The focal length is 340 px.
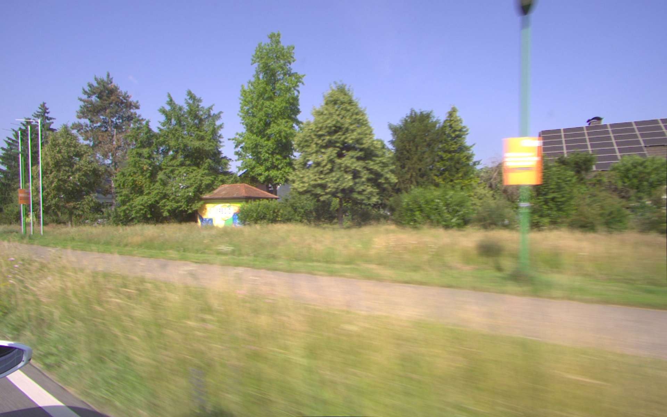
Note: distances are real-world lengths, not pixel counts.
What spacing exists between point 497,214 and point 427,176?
10.4m

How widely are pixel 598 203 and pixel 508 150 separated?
54.9 ft

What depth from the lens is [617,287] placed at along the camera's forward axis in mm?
6102

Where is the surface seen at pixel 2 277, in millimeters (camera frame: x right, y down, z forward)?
(-5786, 1057, 5953)

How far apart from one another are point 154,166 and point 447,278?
28162 mm

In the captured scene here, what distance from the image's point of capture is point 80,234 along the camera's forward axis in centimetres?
1783

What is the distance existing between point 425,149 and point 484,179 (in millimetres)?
5504

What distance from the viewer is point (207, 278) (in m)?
7.36

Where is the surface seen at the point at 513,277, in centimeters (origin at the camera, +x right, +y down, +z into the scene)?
(338, 113, 640)

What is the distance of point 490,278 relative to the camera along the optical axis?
6824 mm

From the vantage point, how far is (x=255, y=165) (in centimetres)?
3405

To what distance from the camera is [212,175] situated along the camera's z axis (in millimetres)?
29958

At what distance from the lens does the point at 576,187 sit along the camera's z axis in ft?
66.9

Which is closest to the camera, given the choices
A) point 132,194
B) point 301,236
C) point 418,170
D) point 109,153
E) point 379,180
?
point 301,236

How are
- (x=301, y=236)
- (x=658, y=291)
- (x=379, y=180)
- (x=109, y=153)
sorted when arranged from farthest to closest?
(x=109, y=153) → (x=379, y=180) → (x=301, y=236) → (x=658, y=291)

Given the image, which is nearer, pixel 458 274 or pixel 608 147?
pixel 458 274

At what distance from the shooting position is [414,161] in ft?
79.0

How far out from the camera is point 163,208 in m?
34.0

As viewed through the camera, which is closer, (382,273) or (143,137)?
(382,273)

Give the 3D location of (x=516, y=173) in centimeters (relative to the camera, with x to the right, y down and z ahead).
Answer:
(340, -74, 637)

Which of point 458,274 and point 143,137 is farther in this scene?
point 143,137

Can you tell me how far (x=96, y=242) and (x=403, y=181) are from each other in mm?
19098

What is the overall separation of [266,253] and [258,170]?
23.2 metres
